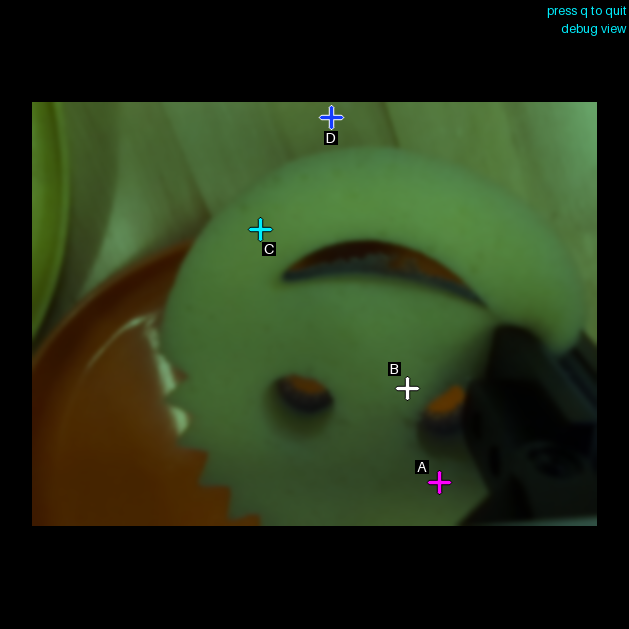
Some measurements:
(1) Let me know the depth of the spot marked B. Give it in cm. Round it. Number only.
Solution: 16
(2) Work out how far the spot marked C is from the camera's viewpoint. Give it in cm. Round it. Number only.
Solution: 14
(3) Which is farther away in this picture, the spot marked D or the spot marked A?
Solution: spot marked D
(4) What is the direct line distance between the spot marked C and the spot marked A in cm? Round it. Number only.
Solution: 7
